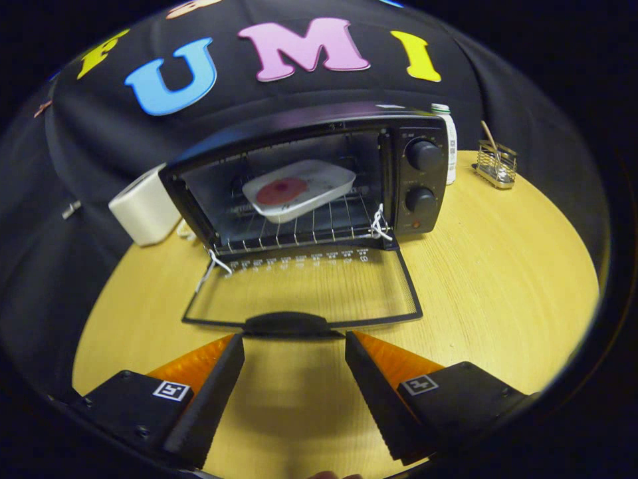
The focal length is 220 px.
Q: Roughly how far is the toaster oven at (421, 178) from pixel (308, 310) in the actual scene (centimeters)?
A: 21.8 cm
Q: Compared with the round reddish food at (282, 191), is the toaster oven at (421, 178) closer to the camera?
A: Yes
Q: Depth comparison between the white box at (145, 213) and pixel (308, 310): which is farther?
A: The white box at (145, 213)
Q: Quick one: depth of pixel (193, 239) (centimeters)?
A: 41.6 cm
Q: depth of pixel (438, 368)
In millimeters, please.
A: 81 mm
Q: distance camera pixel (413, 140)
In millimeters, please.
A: 186 mm
